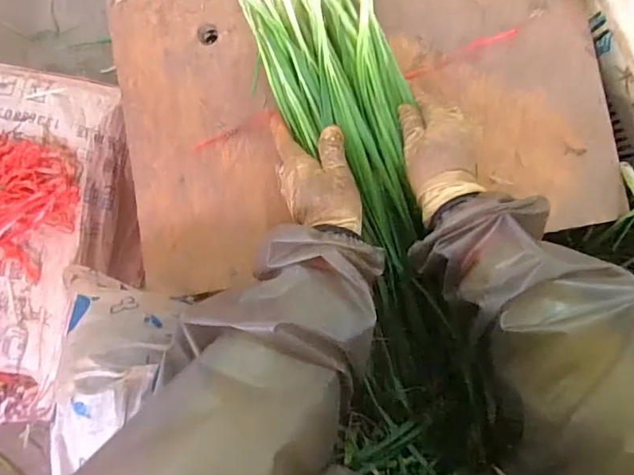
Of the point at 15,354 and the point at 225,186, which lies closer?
the point at 225,186

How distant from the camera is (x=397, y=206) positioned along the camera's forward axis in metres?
0.458

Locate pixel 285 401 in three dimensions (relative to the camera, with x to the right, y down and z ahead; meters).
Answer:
(-0.021, 0.107, 0.329)

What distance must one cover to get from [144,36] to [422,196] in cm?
35.2

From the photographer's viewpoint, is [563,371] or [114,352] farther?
[114,352]

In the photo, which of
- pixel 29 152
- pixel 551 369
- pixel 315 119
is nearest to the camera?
pixel 551 369

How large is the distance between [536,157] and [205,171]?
35.5 centimetres

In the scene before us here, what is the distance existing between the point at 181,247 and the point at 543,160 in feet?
1.306

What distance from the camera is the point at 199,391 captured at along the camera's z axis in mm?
325

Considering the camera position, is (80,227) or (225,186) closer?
(225,186)

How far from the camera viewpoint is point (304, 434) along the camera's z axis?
32.6 cm

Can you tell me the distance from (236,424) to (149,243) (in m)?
0.270

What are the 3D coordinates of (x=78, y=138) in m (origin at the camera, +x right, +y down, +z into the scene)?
(-0.319, -0.135, 0.642)

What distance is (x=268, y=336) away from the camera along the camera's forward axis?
1.092 feet

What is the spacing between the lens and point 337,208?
16.01 inches

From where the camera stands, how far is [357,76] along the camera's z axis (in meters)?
0.449

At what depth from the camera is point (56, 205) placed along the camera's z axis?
2.096ft

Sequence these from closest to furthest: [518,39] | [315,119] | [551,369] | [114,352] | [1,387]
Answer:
1. [551,369]
2. [114,352]
3. [315,119]
4. [518,39]
5. [1,387]

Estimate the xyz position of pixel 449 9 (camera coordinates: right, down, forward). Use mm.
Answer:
(146, -253, 509)

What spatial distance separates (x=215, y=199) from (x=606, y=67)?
0.472m

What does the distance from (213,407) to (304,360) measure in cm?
6.8

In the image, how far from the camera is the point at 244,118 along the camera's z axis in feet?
1.695

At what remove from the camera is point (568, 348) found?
0.320 m
